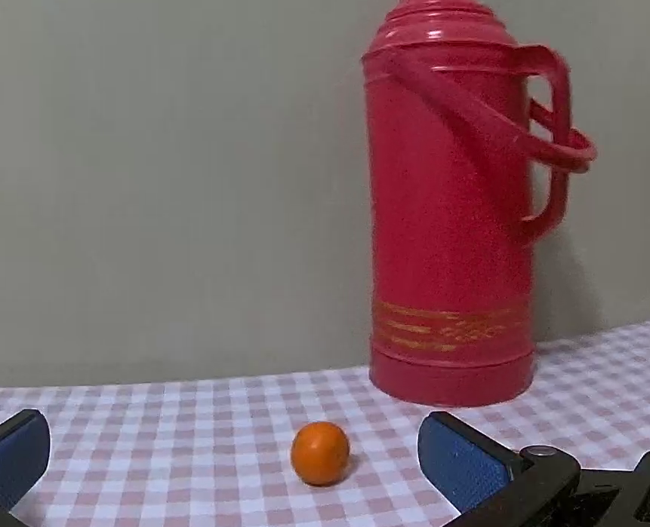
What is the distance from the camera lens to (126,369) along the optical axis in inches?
21.00

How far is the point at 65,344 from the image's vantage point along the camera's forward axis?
51.8cm

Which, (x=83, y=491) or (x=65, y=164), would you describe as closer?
(x=83, y=491)

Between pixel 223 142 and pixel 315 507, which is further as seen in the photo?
pixel 223 142

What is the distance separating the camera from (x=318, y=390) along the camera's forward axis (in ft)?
1.577

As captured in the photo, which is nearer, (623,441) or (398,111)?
(623,441)

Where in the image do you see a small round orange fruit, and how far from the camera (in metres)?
(318, 454), 0.321 metres

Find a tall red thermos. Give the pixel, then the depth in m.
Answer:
(458, 188), 0.415 m

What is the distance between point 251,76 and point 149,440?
343 mm

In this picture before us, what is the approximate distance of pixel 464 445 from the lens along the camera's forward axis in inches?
4.68

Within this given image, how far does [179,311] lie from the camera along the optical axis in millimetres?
535

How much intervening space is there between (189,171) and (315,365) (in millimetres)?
230

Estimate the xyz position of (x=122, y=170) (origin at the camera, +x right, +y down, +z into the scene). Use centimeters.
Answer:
(-19.0, -9.0, 50.7)

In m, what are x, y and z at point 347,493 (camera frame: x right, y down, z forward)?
(0.017, 0.138, 0.321)

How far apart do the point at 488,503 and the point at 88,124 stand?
1.681ft

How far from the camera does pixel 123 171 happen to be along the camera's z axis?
0.507m

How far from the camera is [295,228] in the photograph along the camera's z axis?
1.789 ft

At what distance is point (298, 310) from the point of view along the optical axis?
1.829 ft

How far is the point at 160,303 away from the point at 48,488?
0.247 meters
